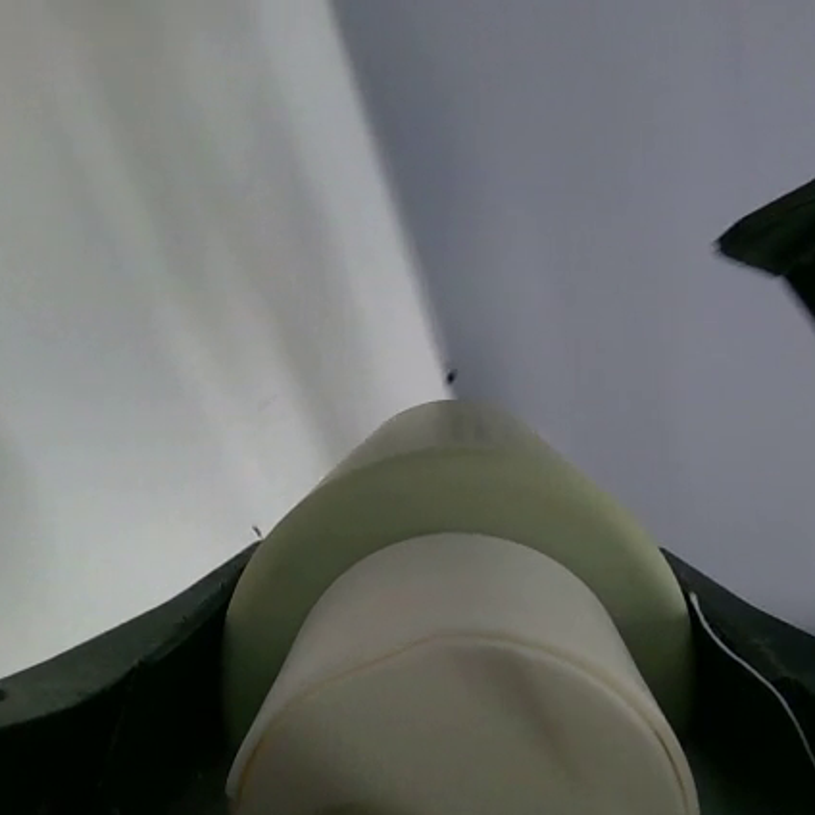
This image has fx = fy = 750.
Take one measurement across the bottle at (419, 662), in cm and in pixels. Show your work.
Actual span ≈ 6.6 cm
Edges: (227, 662), (689, 662)
Span in the image = 689 - 227 = 462 px
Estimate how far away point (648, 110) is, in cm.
59.2
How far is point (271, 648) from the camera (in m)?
0.10
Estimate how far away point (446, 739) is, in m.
0.07
